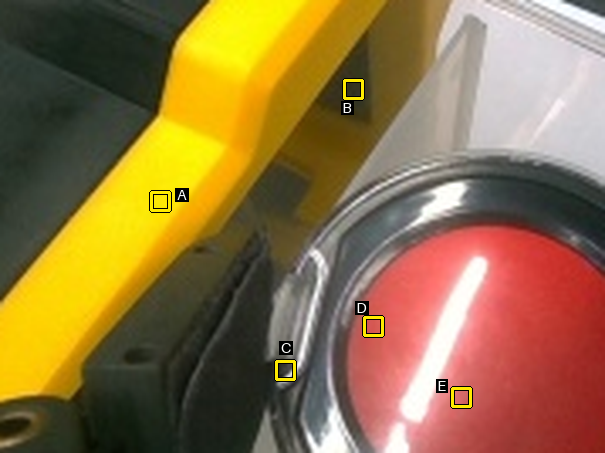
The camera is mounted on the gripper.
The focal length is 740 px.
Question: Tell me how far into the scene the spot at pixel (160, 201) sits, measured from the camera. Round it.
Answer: 0.11 metres

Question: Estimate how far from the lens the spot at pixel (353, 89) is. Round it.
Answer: 0.20 metres

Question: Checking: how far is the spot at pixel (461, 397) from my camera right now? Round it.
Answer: 0.08 metres

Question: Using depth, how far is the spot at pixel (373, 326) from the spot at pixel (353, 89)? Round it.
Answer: 0.12 metres

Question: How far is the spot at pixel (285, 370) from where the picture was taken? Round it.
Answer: 0.08 metres

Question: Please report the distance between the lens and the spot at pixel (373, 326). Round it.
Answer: 0.08 metres

